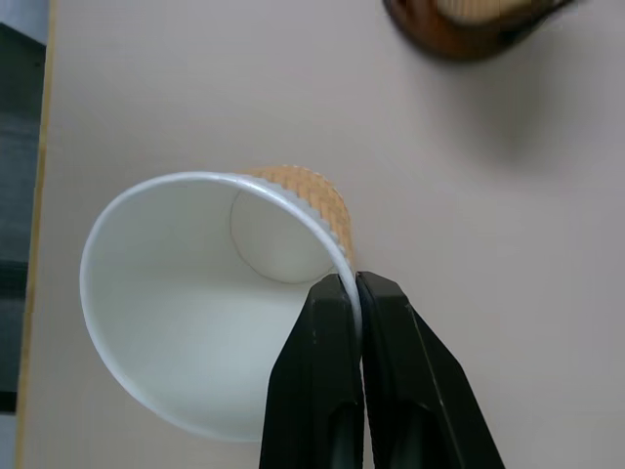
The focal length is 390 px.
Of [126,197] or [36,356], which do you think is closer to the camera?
[126,197]

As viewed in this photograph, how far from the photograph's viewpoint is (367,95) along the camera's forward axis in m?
0.22

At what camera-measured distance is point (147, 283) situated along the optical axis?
0.357 ft

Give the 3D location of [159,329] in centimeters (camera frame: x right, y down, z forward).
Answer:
(-4.2, 2.7, 10.9)

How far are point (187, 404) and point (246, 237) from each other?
0.249ft

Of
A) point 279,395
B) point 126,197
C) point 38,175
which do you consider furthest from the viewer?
point 38,175

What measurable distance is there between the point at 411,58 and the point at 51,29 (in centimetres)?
19.2

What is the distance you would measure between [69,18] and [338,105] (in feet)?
0.48

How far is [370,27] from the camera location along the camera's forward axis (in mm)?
212

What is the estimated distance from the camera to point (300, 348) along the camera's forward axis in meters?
0.07

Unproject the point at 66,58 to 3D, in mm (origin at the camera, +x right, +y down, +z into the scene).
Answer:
(-125, -92, 196)

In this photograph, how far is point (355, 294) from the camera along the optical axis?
83 millimetres

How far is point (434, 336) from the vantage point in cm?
7.0

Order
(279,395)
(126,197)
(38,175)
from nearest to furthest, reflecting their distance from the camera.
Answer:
(279,395)
(126,197)
(38,175)

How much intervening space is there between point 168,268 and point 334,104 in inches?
5.67

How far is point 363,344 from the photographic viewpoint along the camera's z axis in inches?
3.09

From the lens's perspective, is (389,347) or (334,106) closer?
(389,347)

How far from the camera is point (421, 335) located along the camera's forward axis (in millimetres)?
70

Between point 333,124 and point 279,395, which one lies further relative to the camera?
point 333,124

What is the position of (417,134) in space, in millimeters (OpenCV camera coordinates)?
(65, -60, 229)

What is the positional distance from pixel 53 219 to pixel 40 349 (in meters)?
0.08

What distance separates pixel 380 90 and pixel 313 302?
0.18 metres

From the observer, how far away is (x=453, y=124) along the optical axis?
0.23 metres
